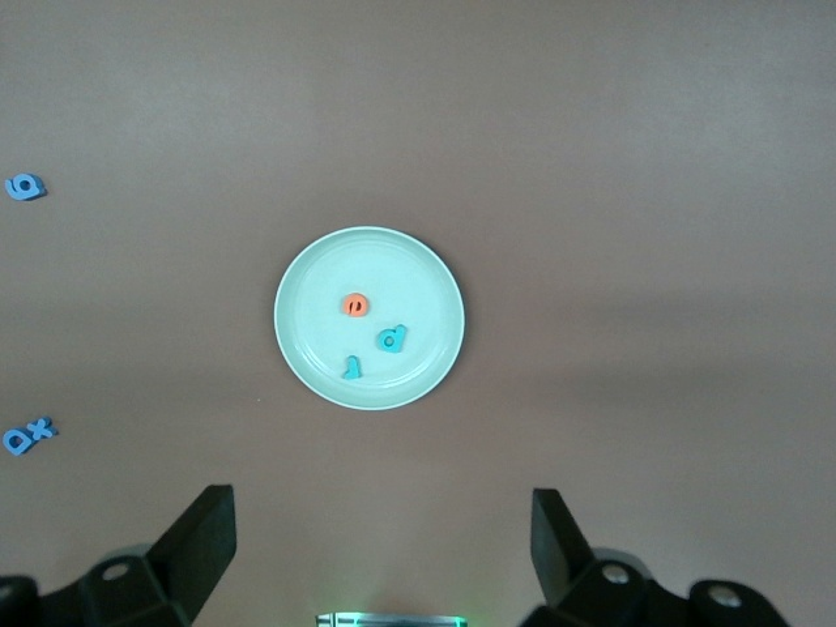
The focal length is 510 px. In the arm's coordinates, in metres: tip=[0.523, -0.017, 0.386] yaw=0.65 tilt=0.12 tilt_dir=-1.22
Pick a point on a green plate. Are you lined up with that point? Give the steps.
Green plate: pixel (408, 286)
Going straight down, the gripper lands at: (420, 289)
Error right in the image ≈ -0.013 m
Error up in the image ≈ 0.003 m
Image right, in the arm's axes = (cos(yaw), sin(yaw)) = (cos(0.65), sin(0.65)) = (0.796, 0.605)
Image up, in the arm's axes = (-sin(yaw), cos(yaw)) = (-0.605, 0.796)
Move = error right · image right + error up · image up = -0.013 · (0.796, 0.605) + 0.003 · (-0.605, 0.796) = (-0.012, -0.005) m
Target = tip + move = (0.523, -0.017) + (-0.012, -0.005) = (0.511, -0.022) m
Length of the move = √((-0.012)² + (-0.005)²) = 0.013 m
Lined up (within 0.02 m)? 0.013 < 0.02, so yes
